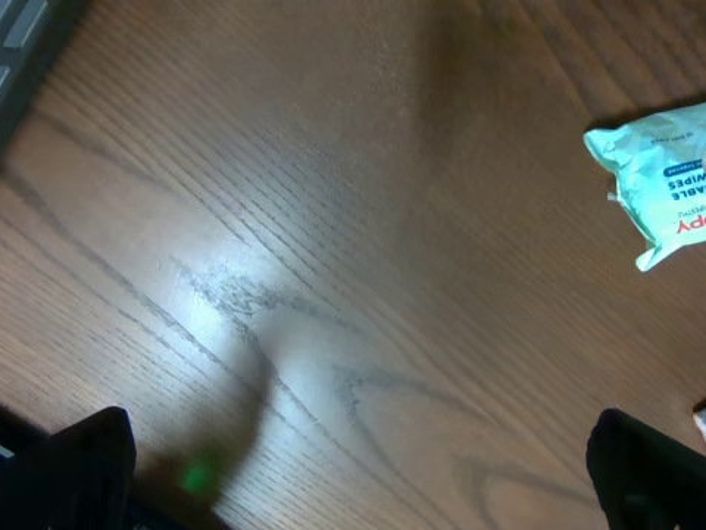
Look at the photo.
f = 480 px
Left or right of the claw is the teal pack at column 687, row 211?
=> right
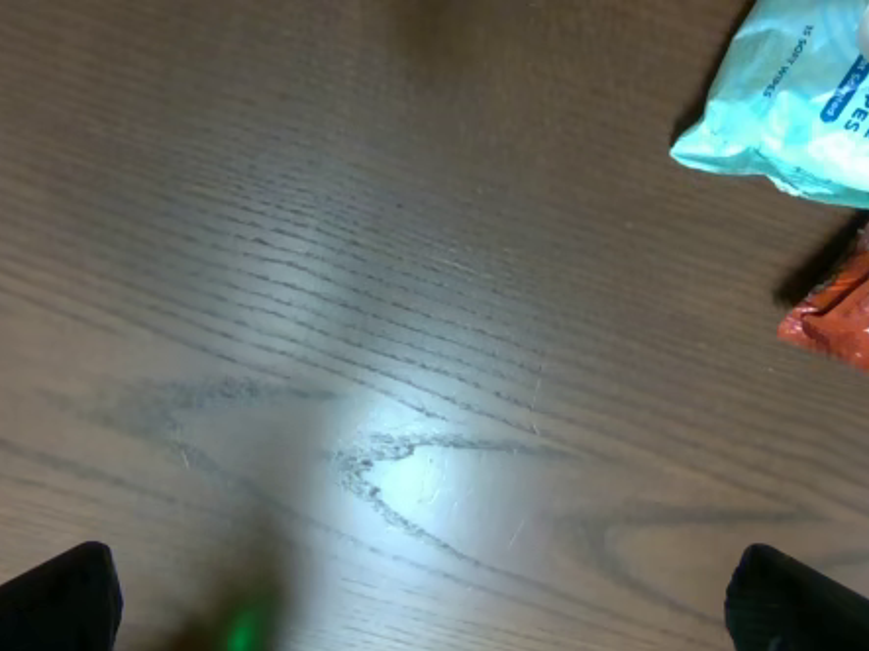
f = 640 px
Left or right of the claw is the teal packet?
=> right
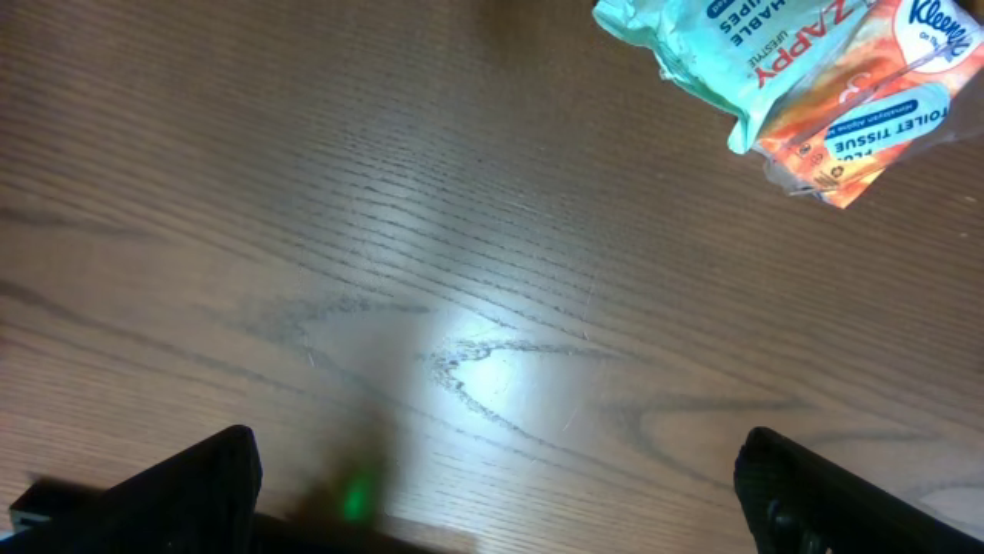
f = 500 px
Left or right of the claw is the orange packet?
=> right
